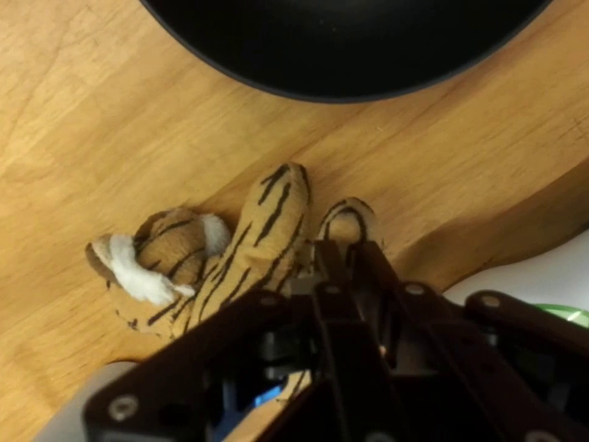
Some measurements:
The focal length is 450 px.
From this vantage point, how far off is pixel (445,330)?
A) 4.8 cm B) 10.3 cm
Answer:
B
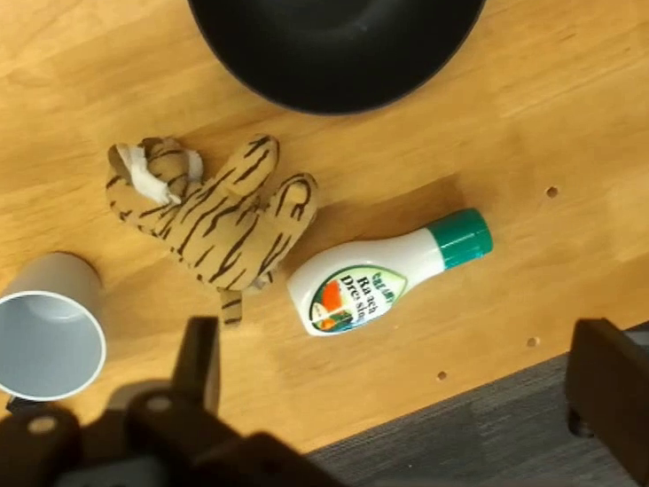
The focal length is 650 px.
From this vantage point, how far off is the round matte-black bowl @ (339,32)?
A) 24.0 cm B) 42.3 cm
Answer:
B
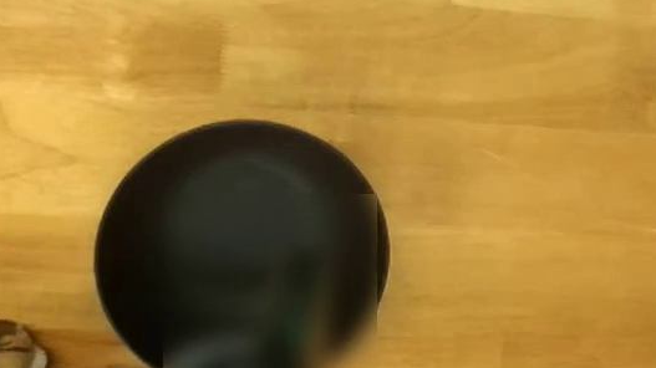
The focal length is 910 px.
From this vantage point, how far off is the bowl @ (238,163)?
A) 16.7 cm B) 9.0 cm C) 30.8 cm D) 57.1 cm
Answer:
D
